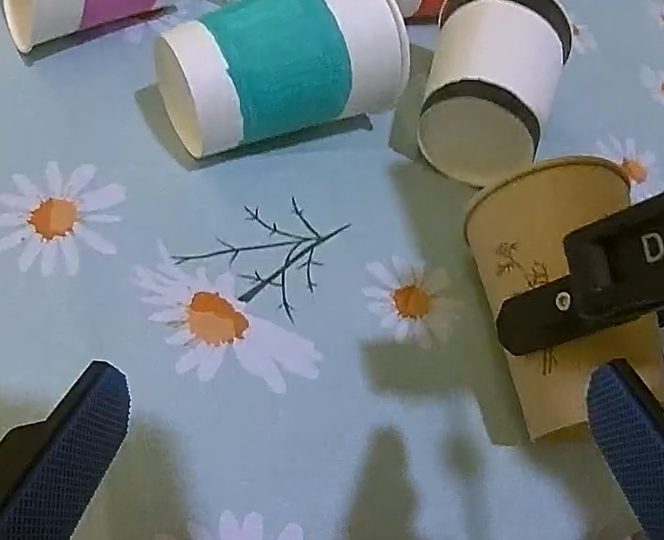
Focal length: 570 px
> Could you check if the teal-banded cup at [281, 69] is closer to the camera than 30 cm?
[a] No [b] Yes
b
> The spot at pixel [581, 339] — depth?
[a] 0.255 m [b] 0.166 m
b
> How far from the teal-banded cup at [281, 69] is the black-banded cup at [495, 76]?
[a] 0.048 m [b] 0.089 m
b
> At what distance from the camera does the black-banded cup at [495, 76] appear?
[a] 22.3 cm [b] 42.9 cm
a
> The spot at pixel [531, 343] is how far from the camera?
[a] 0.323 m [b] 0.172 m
b
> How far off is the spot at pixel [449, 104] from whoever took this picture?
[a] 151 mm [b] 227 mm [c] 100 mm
b
